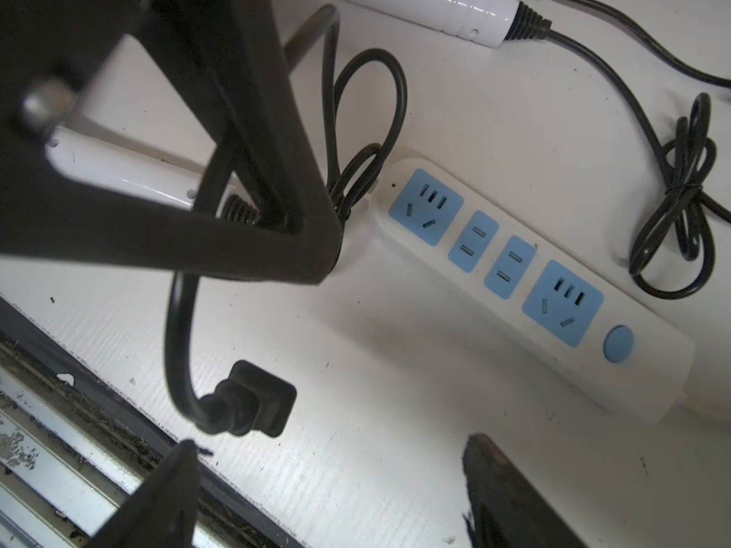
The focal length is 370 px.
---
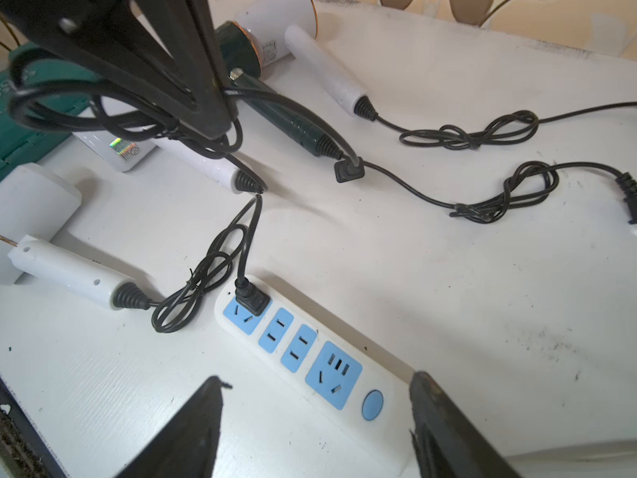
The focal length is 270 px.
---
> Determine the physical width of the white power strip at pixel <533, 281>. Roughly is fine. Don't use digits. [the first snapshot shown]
Fifty-two millimetres.
